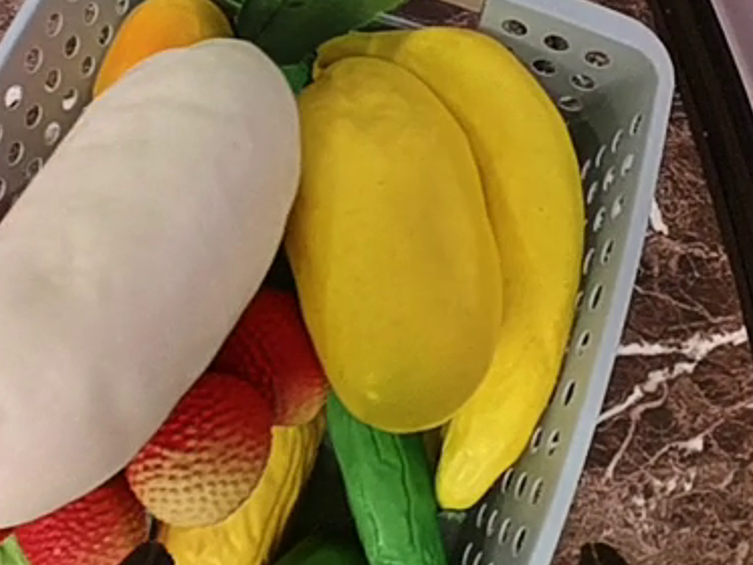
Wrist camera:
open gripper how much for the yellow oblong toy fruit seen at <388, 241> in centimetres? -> 5.1 centimeters
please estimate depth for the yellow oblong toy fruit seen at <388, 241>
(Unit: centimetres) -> 16.2 centimeters
